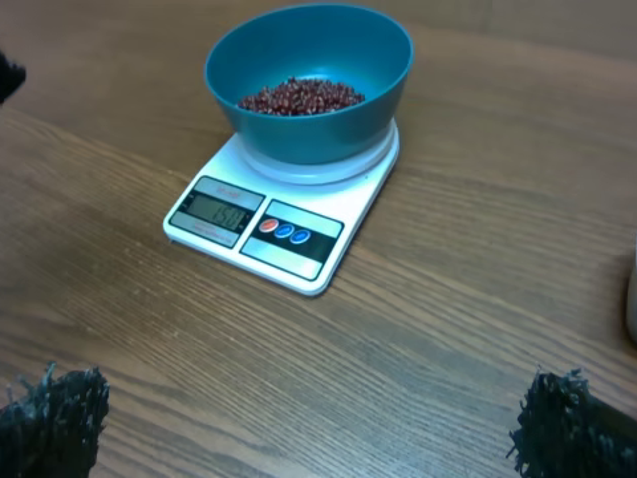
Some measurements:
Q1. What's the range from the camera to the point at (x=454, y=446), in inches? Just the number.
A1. 10.0

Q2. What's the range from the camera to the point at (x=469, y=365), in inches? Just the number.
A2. 11.2

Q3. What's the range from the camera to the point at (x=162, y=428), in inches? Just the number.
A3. 10.8

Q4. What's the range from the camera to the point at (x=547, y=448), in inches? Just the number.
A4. 3.5

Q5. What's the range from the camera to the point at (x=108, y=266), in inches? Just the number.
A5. 14.1

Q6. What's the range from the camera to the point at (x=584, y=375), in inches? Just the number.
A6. 10.8

